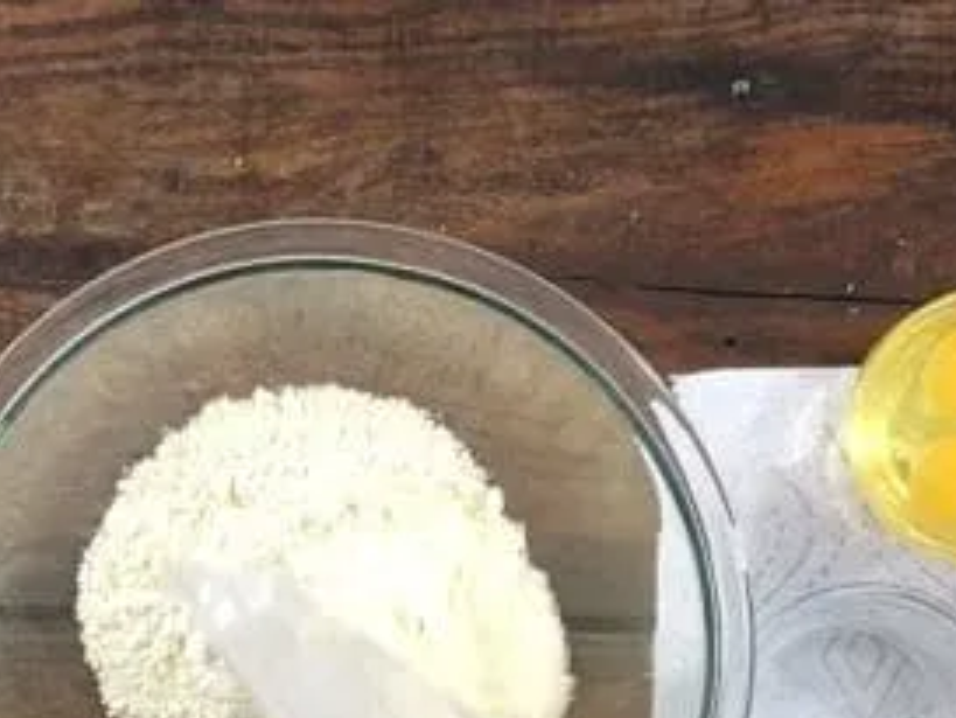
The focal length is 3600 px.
Query: Estimate depth: the clear glass mixing bowl at (54, 481). Answer in cm. Use a full sentence.
Result: The clear glass mixing bowl at (54, 481) has a depth from the camera of 120.3 cm.
